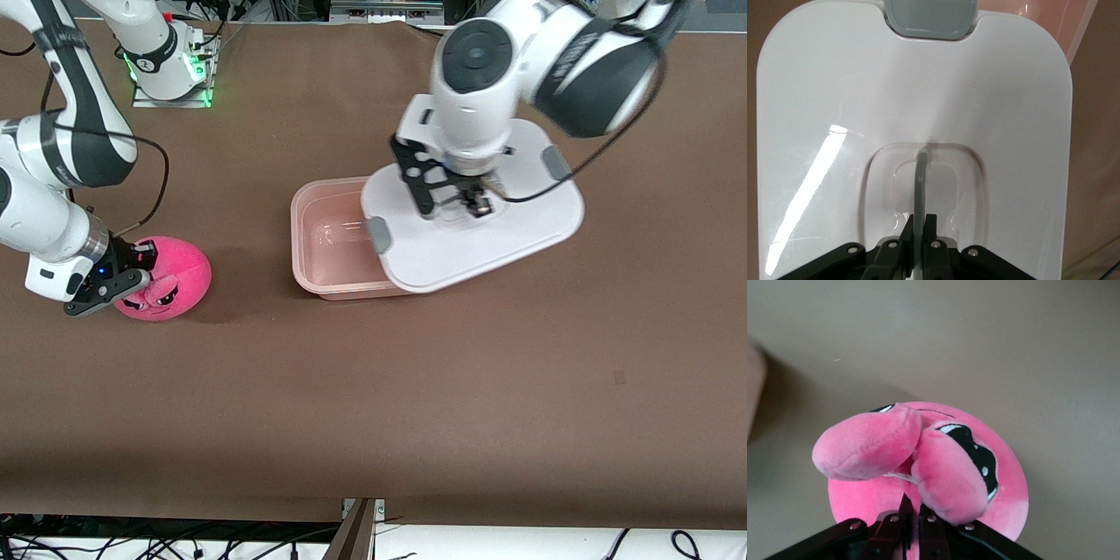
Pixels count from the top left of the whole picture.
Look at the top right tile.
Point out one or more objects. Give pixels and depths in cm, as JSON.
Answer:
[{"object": "lid", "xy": [834, 88], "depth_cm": 16.1}]

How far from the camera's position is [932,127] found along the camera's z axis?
176mm

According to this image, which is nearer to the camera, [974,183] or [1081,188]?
[974,183]

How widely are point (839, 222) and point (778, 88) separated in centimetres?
10.9

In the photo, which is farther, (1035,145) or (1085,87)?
(1085,87)

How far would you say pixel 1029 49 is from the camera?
16.6 centimetres

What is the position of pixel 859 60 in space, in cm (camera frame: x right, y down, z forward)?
(-5.4, -5.8, 16.0)

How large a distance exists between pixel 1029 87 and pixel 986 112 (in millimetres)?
37

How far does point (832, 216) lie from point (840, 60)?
118 millimetres

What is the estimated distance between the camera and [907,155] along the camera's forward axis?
0.181m

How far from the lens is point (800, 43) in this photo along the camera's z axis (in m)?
0.150

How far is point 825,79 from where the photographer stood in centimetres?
15.8

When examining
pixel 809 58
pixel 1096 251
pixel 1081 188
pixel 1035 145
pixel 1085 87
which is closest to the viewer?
pixel 809 58

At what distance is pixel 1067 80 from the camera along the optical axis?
168 millimetres

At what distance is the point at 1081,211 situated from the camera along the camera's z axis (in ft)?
1.774

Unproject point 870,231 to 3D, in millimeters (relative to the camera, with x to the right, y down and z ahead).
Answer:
(-54, 73, 185)

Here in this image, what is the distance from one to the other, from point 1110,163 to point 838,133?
1.908 feet

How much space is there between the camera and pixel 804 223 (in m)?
0.171
